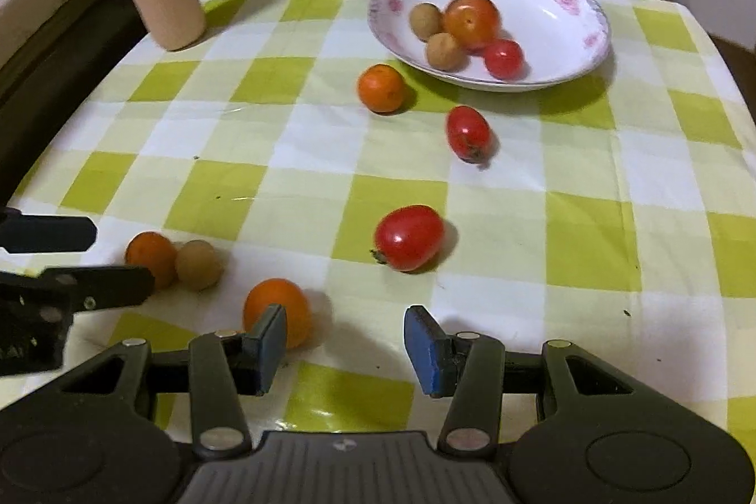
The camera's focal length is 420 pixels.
(1) If the camera rolled a half turn around its lens axis, which side of the image would the smaller tomato @ [504, 59] be on, right or left?
Solution: left
(2) If the photo were a map with north at the top, would the cherry tomato @ [410, 234] be south of the large tomato @ [473, 21]?
Solution: yes
(3) If a hook dragged the white flowered bowl @ [557, 23] horizontally until it reached the nearer side edge of the picture, would it move left or right?
Solution: right
